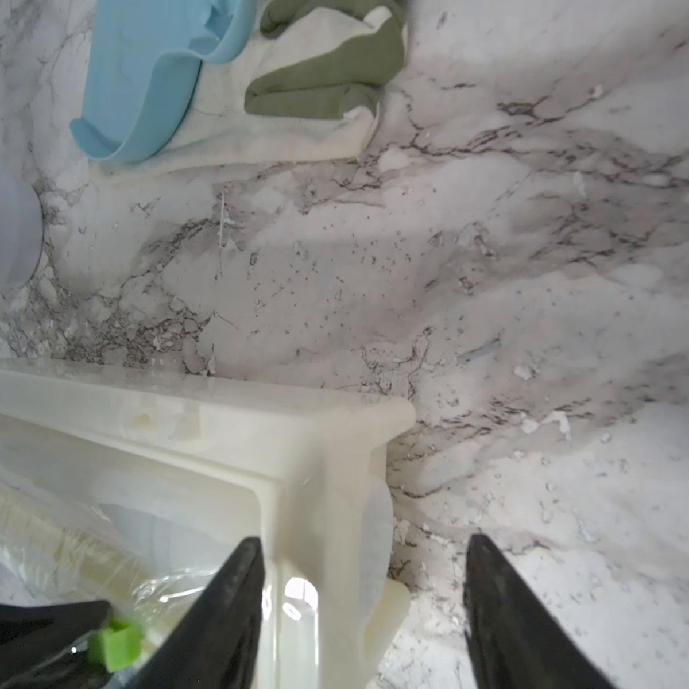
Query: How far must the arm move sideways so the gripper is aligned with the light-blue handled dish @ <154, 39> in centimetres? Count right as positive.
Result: -12.7
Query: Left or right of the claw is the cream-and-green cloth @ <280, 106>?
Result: left
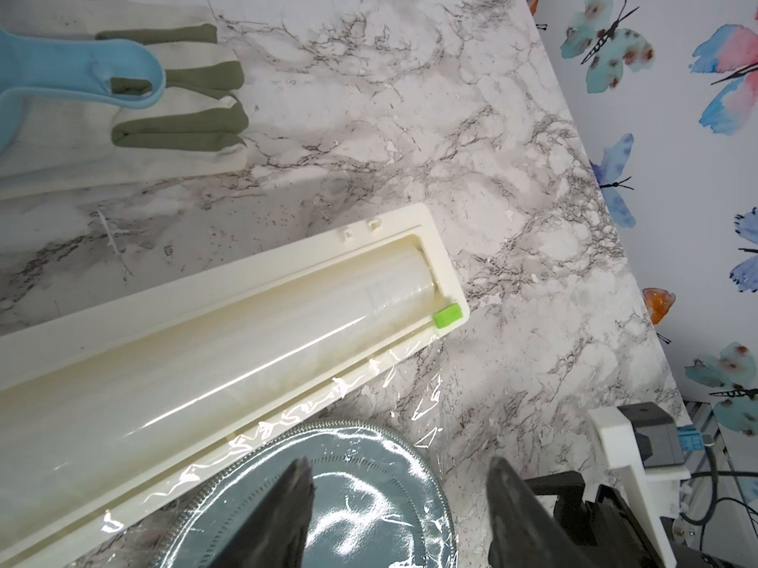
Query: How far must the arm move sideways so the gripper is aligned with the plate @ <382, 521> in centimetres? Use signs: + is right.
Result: -1.0
